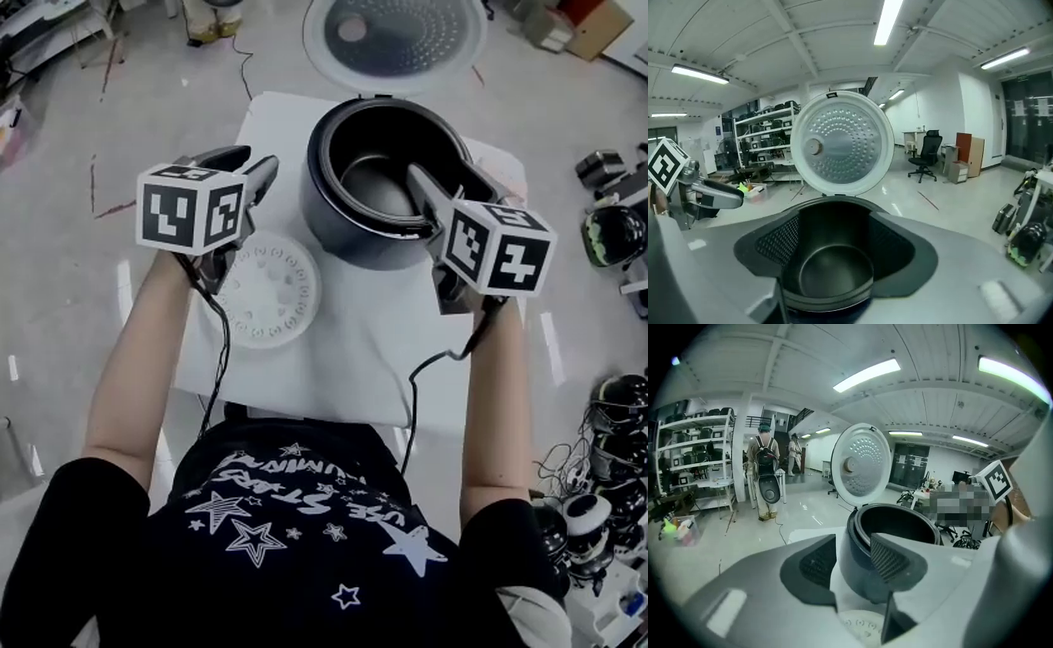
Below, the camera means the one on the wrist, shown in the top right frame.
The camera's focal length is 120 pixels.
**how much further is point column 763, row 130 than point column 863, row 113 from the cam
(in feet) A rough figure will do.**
8 feet

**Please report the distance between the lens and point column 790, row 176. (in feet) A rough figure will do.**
9 feet

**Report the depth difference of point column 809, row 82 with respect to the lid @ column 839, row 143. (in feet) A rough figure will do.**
7 feet

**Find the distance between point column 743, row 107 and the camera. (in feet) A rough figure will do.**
11 feet

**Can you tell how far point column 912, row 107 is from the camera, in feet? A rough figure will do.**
12 feet

